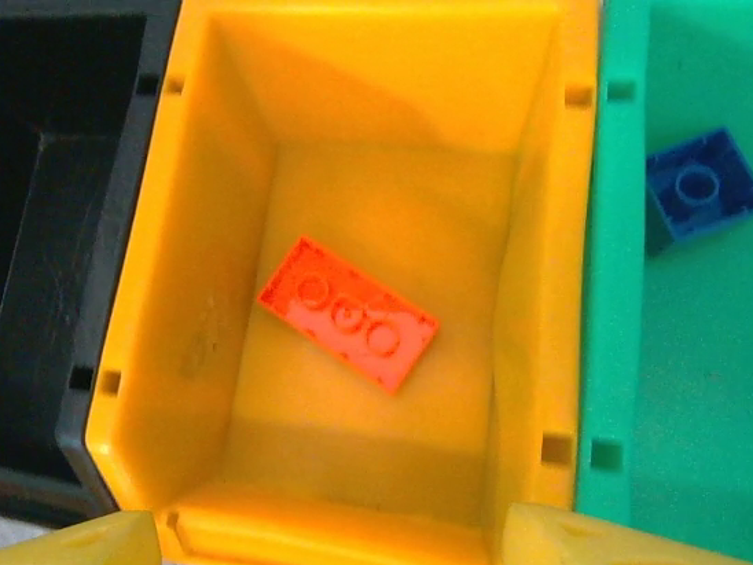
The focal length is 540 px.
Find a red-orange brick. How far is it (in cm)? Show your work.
Pixel: (348, 314)
Endpoints: (279, 267), (417, 359)
Span in pixels = sqrt((417 - 279)^2 + (359 - 267)^2) = 166 px
Actual span: about 6.3 cm
Distance = focal length * actual span / span in pixels = 540 * 6.3 / 166 = 20.5 cm
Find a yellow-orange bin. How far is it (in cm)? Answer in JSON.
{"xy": [213, 275], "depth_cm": 18.2}
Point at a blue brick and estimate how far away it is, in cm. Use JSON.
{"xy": [704, 186], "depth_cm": 17.9}
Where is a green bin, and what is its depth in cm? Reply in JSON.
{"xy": [694, 413], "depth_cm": 18.4}
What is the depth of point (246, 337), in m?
0.218
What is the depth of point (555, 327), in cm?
12.6
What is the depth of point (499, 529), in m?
0.147
